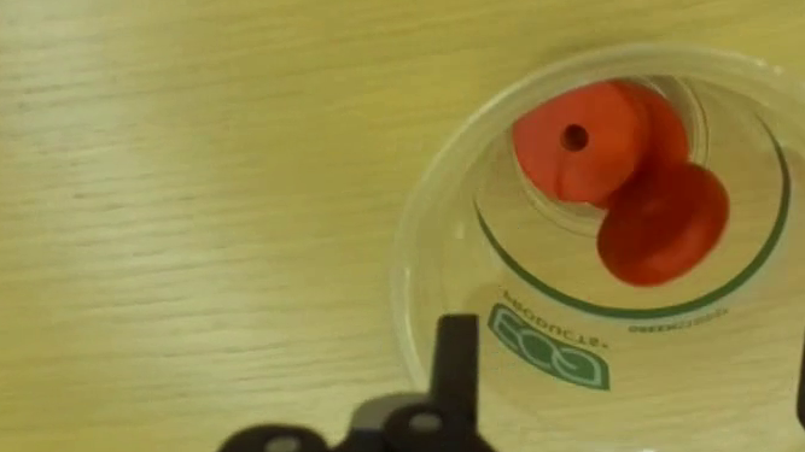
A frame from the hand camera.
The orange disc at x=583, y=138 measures 1.4 inches across.
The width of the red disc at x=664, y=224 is 1.5 inches.
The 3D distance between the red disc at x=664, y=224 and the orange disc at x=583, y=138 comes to 1.3 inches.
